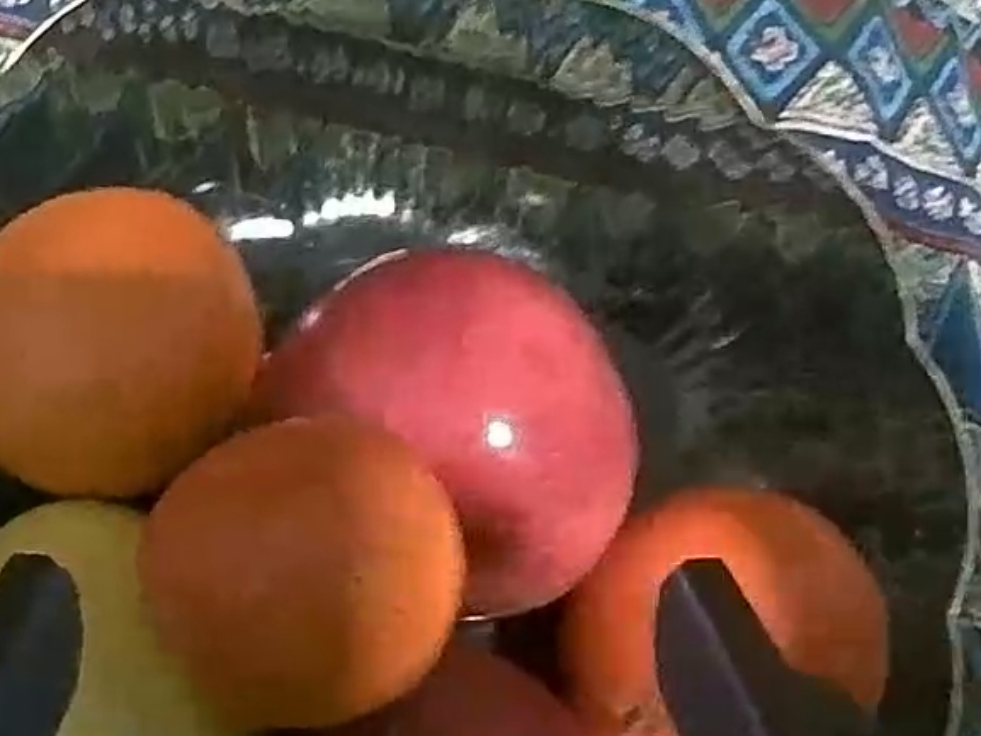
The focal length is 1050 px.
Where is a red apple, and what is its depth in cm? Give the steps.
Pixel: (466, 352)
Opposite edges: (337, 287), (611, 537)
Size in pixels = sqrt((611 - 337)^2 + (537 - 287)^2) = 371 px
Real size ≈ 6.7 cm
Distance from the camera = focal length * real size / size in pixels = 1050 * 6.7 / 371 = 19.0 cm
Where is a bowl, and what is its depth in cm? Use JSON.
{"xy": [344, 106], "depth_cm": 24.2}
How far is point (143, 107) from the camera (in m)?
0.234
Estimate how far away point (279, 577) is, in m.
0.134
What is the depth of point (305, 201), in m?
0.248
